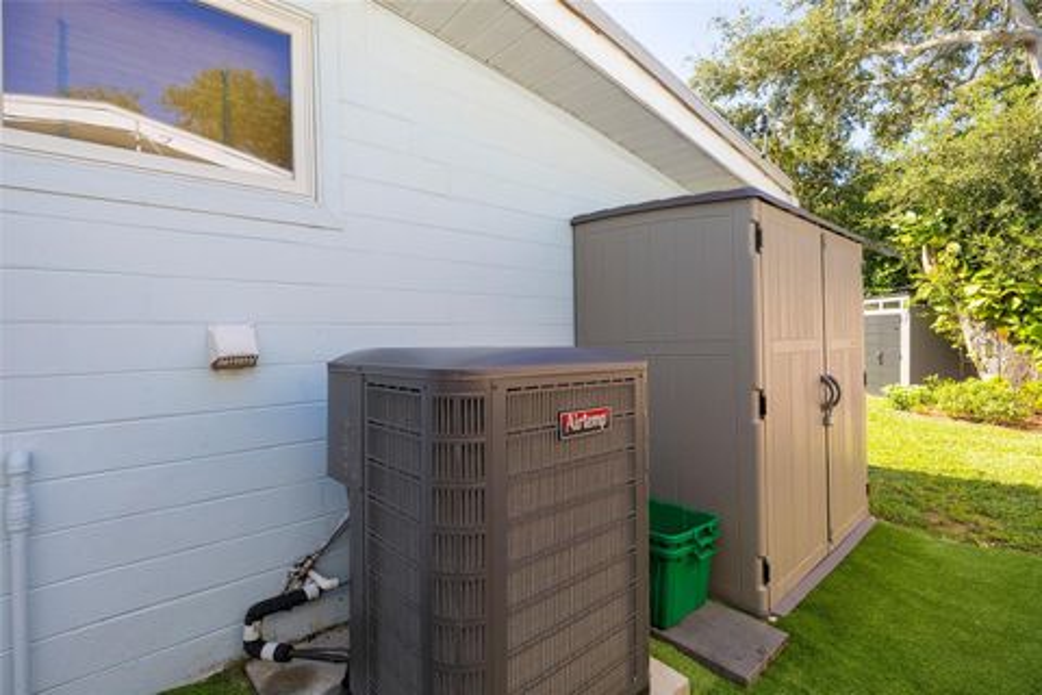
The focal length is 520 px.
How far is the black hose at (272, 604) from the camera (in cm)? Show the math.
Endpoints: (243, 619), (307, 595)
True size ~ 27.3 cm
Size in pixels = sqrt((307 - 243)**2 + (619 - 595)**2) = 68 px
Depth = focal length * true size / size in pixels = 520 * 27.3 / 68 = 208.8 cm
